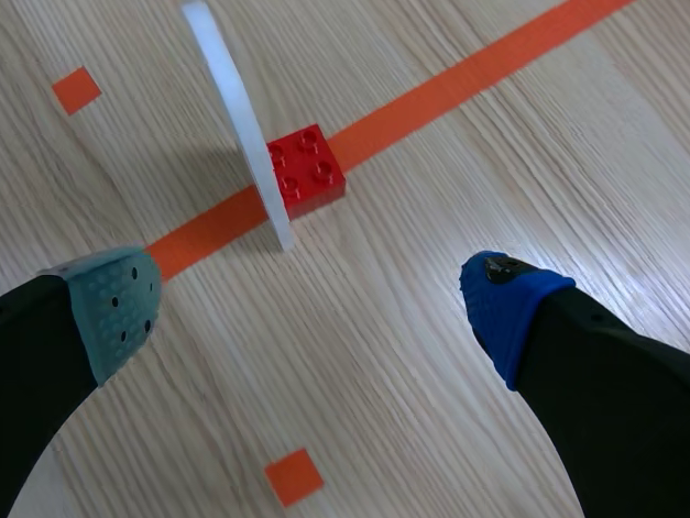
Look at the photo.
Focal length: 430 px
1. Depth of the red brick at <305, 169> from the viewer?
19.1 centimetres
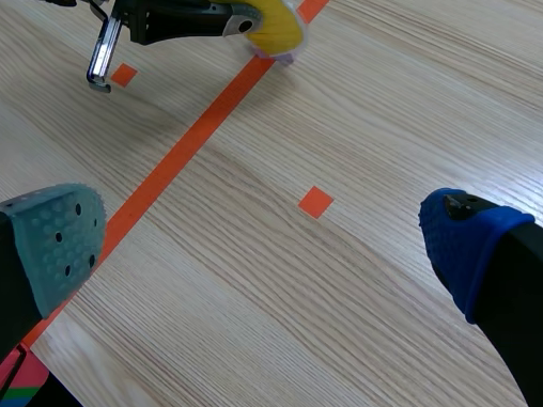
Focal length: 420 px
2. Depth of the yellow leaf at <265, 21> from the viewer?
30.1 centimetres
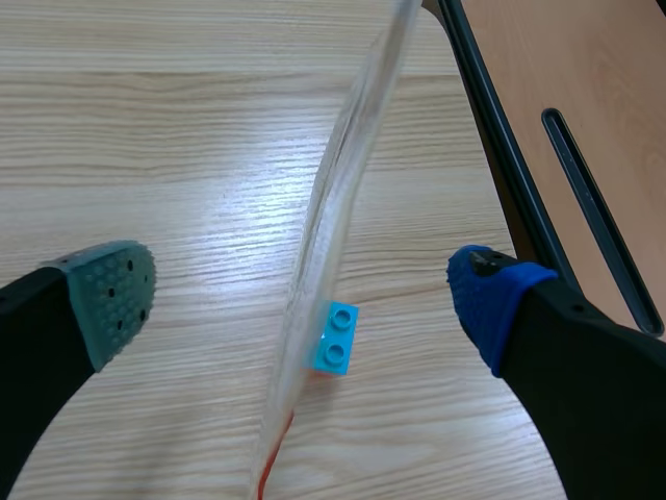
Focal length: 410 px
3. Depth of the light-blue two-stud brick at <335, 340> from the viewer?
18.8 centimetres
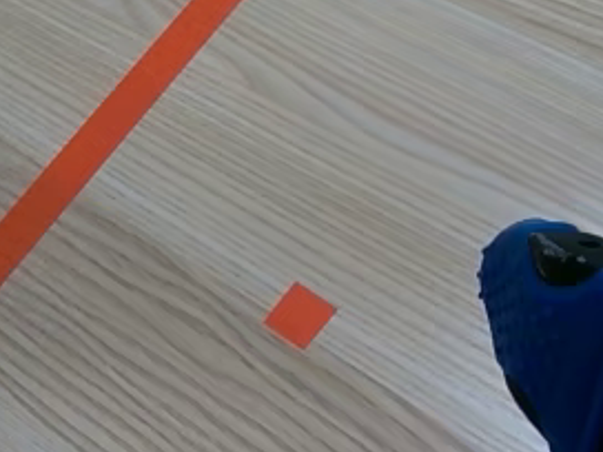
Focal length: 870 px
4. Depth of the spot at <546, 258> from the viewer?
10.1 centimetres
